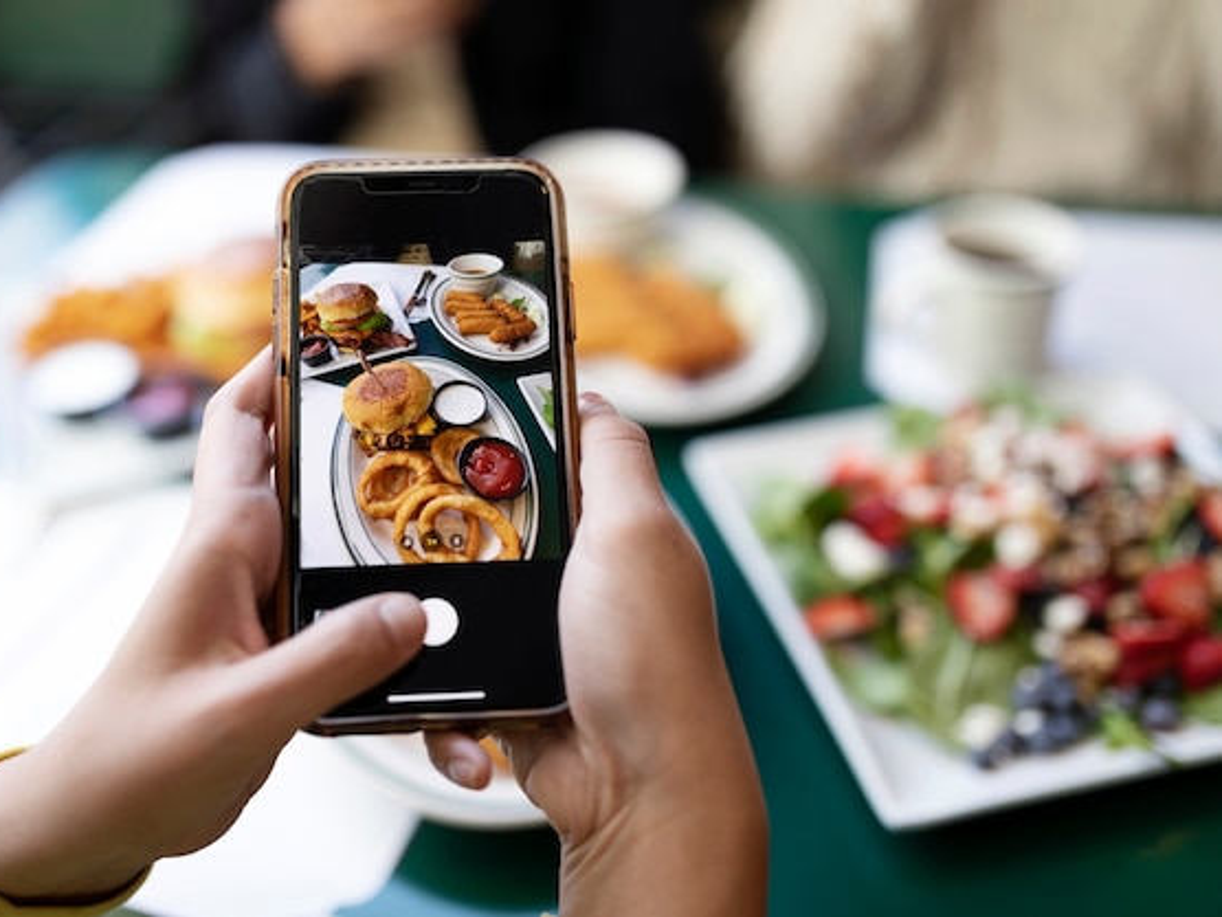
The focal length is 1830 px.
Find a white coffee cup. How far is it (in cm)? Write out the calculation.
Pixel: (992, 286)
Edge pixels: (963, 392), (1023, 196)
Size in pixels = √((1023 − 963)² + (392 − 196)²) = 205 px
Real size ≈ 9.2 cm
Depth = focal length × real size / size in pixels = 1830 × 9.2 / 205 = 82.1 cm
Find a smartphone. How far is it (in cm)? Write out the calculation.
Pixel: (427, 427)
Edge pixels: (409, 163), (453, 726)
Size in pixels = √((453 − 409)² + (726 − 163)²) = 565 px
Real size ≈ 16.5 cm
Depth = focal length × real size / size in pixels = 1830 × 16.5 / 565 = 53.4 cm
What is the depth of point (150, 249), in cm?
90.4
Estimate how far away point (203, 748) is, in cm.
50.4
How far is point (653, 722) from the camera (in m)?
0.54
